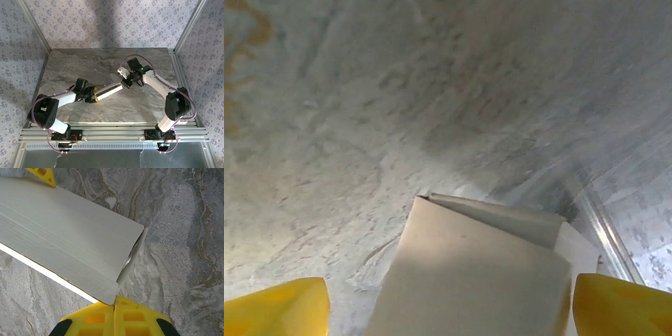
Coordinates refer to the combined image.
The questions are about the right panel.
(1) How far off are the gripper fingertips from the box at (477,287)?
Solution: 1.4 cm, roughly.
